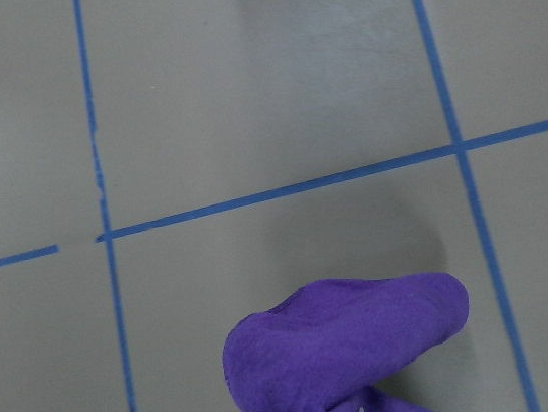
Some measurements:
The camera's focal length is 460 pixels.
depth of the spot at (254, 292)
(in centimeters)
roughly 49.4cm
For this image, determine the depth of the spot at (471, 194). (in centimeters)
roughly 44.8cm
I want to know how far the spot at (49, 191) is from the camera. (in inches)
roughly 22.8in
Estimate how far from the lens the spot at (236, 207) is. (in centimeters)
roughly 51.0cm
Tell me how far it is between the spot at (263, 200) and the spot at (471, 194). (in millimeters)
roughly 207mm
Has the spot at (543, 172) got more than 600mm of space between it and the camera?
no
